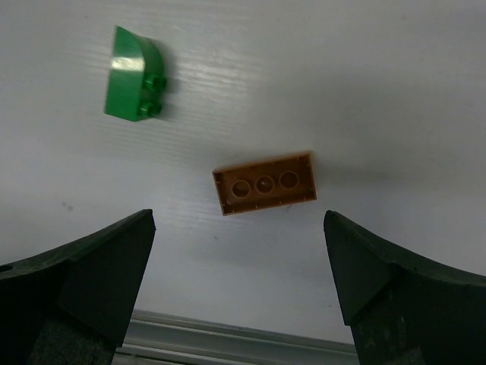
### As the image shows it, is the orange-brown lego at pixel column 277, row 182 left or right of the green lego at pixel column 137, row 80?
right

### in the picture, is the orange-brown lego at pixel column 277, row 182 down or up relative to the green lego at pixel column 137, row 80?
down

